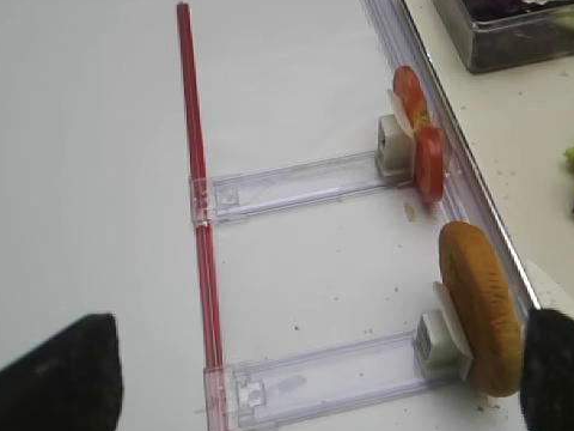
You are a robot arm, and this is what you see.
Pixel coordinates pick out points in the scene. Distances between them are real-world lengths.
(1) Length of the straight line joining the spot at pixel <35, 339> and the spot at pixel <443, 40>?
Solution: Approximately 0.371 m.
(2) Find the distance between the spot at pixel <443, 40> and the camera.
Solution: Approximately 0.474 m.
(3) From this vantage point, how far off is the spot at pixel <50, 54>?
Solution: Its depth is about 0.520 m.
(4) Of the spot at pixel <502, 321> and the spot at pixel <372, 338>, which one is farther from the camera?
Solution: Farther: the spot at pixel <372, 338>
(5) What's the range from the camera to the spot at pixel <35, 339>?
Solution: 0.368 m from the camera.
